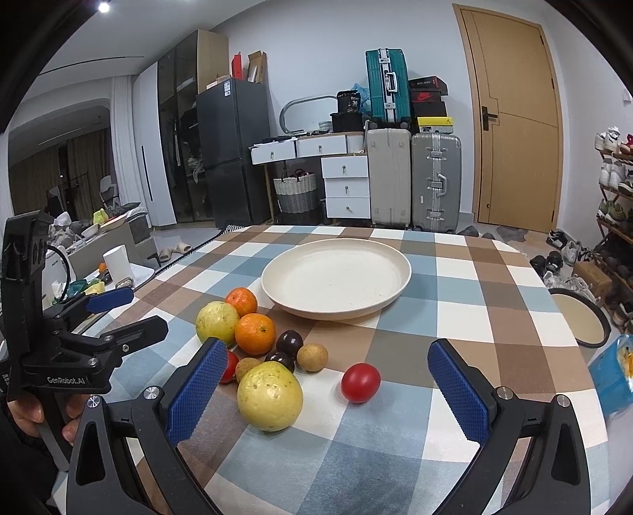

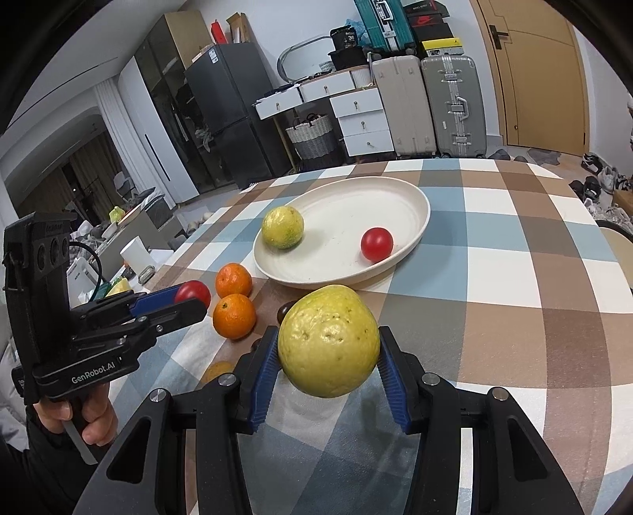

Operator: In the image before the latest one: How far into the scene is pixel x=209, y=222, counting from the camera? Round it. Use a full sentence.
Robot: In camera coordinates, pixel x=209, y=222 has a depth of 2.9 metres.
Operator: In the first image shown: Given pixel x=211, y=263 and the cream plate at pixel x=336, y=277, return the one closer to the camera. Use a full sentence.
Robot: Between the cream plate at pixel x=336, y=277 and pixel x=211, y=263, the nearer to the camera turns out to be the cream plate at pixel x=336, y=277.
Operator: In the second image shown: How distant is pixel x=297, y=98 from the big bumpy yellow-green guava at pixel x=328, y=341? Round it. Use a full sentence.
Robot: The real-world distance between the big bumpy yellow-green guava at pixel x=328, y=341 and pixel x=297, y=98 is approximately 2.3 metres.
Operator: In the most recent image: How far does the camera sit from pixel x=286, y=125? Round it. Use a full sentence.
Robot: Relative to the camera, pixel x=286, y=125 sits at a depth of 2.2 metres.
